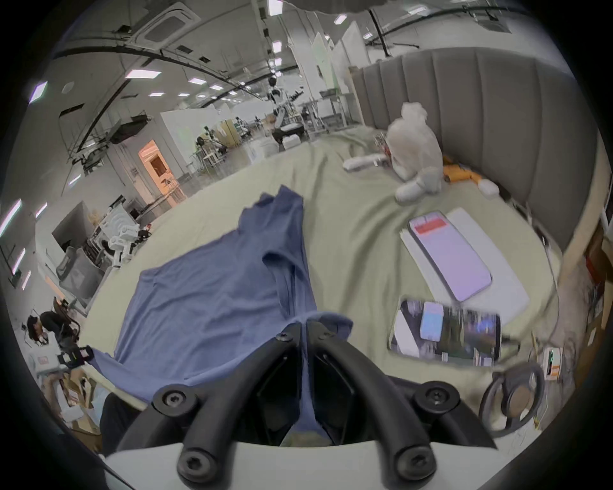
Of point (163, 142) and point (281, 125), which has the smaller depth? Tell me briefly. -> In the comparison between point (163, 142) and point (281, 125), the closer to the camera is point (281, 125).
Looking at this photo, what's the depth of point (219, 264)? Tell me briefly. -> Measured from the camera, point (219, 264) is 37.8cm away.
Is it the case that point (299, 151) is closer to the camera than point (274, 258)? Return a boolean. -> false
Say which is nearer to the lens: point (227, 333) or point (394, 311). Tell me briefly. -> From the camera's viewpoint, the closer of point (227, 333) and point (394, 311) is point (394, 311).
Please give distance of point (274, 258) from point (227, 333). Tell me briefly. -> The Euclidean distance from point (274, 258) to point (227, 333) measures 15.2cm.
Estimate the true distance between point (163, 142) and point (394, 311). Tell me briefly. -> Measured in 3D, the distance from point (163, 142) to point (394, 311) is 812.6cm.
